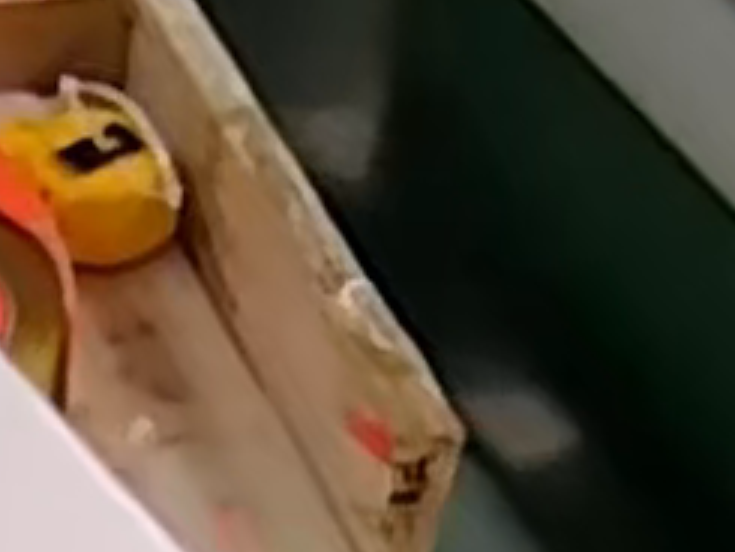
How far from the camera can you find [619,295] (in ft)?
6.79

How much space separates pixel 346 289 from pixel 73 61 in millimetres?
193

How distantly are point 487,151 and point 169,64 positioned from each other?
1.75 meters

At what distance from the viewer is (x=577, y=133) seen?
2168 millimetres

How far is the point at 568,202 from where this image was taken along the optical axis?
7.054ft

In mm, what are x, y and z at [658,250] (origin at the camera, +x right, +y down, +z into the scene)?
(271, -25, 2074)

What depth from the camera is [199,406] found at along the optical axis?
2.570 feet

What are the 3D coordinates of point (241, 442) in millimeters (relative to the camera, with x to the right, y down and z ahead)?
(-44, 59, 770)

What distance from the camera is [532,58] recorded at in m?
2.47

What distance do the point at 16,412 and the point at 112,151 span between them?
0.17 metres

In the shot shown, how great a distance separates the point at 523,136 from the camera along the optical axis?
8.203 ft

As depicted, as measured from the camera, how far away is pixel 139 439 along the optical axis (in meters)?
0.76

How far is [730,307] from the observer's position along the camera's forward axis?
2.03 m

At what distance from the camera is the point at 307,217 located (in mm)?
771

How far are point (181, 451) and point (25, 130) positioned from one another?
0.506ft

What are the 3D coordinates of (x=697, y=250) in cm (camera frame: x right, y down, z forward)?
(30.6, -2.5, 206.6)
